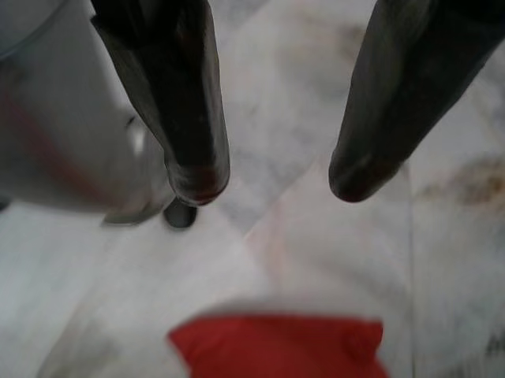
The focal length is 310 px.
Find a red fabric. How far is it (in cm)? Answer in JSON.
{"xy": [230, 346], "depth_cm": 48.2}
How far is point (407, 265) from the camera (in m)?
0.671
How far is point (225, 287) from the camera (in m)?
0.586
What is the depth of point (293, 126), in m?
0.661
